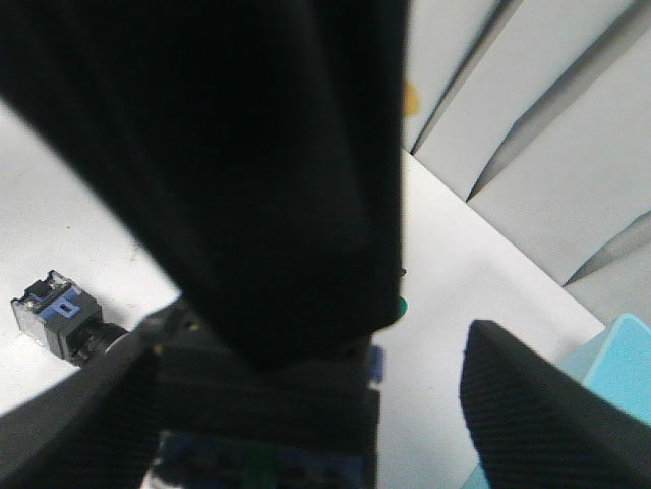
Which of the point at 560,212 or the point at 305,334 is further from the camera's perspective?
the point at 560,212

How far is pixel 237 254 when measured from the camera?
0.07m

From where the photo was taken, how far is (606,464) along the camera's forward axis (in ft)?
0.21

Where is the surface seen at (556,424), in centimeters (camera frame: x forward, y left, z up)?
(7.6, -3.5, -2.9)

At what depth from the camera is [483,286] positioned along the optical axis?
479mm

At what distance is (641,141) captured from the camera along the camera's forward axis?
385 millimetres

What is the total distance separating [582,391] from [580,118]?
38.2 centimetres

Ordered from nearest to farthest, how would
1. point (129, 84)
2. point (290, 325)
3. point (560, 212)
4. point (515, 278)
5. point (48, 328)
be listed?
1. point (129, 84)
2. point (290, 325)
3. point (48, 328)
4. point (560, 212)
5. point (515, 278)

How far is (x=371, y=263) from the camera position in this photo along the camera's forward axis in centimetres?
7.3

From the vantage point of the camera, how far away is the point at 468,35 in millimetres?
440

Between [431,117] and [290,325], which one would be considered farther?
[431,117]

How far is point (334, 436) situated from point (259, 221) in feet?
0.20

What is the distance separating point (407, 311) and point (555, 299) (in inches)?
6.88

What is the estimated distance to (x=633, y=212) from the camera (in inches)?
16.59

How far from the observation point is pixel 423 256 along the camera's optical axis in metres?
0.47

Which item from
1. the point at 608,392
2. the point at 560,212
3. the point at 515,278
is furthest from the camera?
the point at 515,278

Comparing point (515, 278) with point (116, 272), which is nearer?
point (116, 272)

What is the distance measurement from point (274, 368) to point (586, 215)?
17.10 inches

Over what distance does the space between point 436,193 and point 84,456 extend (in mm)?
495

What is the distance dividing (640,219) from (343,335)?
1.426ft

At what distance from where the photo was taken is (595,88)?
0.39 meters

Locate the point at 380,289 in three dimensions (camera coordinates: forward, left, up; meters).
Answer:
(0.080, -0.009, -0.009)

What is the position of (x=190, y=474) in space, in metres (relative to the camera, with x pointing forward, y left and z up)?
(0.105, 0.027, -0.050)
